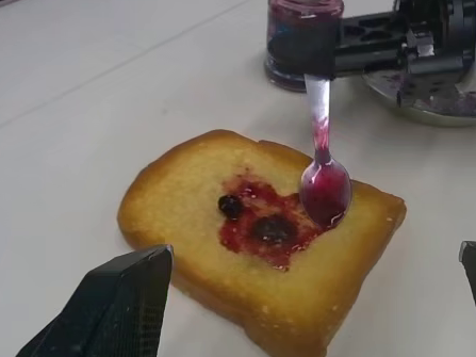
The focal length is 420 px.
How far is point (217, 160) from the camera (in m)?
0.248
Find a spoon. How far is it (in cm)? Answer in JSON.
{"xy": [332, 194], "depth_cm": 21.1}
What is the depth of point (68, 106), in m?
0.307
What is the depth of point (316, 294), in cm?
19.1
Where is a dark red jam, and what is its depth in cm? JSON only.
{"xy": [271, 228], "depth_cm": 21.4}
